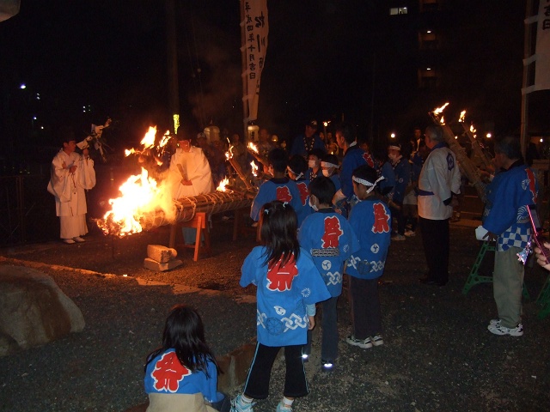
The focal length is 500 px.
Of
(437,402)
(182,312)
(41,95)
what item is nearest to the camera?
(182,312)

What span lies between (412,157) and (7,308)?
9328mm

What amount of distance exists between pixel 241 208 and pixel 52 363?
18.1 ft

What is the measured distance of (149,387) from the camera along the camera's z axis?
2.76m

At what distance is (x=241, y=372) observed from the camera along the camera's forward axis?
418cm

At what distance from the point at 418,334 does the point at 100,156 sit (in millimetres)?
11822

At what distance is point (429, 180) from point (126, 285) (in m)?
4.11

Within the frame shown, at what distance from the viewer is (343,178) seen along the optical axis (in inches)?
257

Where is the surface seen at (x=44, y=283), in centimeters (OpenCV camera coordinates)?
(-215, 72, 463)

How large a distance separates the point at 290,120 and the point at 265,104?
236 cm

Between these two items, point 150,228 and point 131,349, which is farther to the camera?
point 150,228

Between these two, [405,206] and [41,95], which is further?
[41,95]

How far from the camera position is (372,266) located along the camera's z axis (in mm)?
4609

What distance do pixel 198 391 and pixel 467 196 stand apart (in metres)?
16.6

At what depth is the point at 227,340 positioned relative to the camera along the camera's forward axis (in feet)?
14.7

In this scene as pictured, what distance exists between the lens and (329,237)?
4.15 meters

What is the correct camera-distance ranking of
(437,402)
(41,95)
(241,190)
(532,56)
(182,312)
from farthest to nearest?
(41,95) → (241,190) → (532,56) → (437,402) → (182,312)

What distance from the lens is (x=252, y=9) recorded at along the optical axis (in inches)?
388

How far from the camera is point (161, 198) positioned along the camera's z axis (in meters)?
7.59

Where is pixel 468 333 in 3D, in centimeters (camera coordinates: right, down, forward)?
(198, 130, 509)

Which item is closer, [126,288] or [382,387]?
[382,387]

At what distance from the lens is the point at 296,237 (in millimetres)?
3451

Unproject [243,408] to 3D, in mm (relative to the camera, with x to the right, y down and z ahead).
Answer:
(-227, 1462, 3594)
